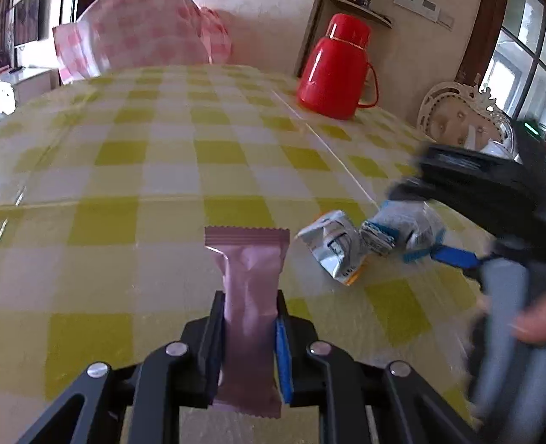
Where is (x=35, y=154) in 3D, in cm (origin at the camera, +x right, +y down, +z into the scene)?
(-27.9, -8.7, 21.0)

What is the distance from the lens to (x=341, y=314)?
174 mm

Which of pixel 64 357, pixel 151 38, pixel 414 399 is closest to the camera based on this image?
pixel 414 399

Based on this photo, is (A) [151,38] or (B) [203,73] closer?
(B) [203,73]

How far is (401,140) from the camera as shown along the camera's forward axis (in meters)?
0.575

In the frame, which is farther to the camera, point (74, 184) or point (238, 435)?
point (74, 184)

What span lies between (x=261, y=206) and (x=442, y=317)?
0.662ft

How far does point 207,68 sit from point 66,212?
62.0 cm

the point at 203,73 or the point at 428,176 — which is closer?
the point at 428,176

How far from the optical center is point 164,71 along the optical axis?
1.783ft

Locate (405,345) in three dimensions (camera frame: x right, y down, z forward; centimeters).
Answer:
(10.3, 9.1, 16.7)

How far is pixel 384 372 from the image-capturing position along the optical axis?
0.067 meters

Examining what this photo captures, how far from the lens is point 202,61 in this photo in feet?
3.016

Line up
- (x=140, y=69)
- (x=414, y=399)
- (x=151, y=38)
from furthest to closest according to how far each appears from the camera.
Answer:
(x=151, y=38) > (x=140, y=69) > (x=414, y=399)

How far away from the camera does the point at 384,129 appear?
0.591 metres

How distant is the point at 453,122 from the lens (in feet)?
3.290

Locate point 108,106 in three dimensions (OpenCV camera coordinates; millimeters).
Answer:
(-259, -192, 334)

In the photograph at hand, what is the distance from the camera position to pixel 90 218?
0.567 feet

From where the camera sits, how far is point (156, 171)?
236mm

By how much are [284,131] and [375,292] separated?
0.278m

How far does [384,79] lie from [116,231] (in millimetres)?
1406

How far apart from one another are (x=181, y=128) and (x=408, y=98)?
1283mm

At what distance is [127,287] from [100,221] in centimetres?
6.8
